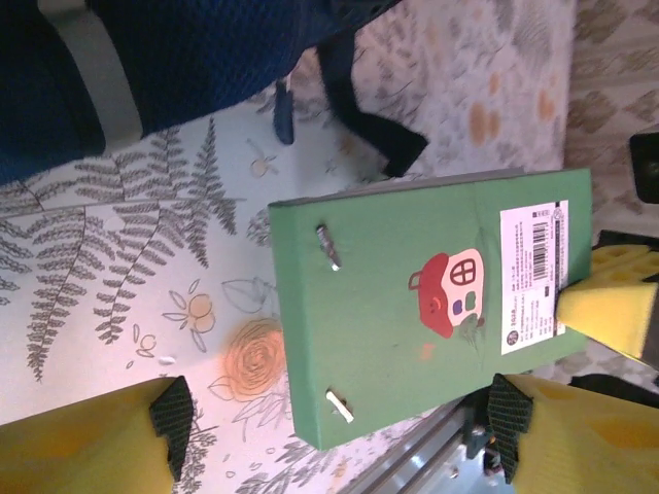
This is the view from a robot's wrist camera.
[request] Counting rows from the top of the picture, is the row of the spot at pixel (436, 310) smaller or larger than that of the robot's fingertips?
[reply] Smaller
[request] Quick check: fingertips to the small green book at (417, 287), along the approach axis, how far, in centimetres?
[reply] 5.9 centimetres
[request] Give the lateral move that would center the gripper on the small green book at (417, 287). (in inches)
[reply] Right 1.2 inches
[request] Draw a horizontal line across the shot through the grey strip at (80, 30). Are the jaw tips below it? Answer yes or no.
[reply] Yes
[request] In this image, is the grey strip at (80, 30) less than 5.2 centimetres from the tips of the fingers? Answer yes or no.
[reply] No
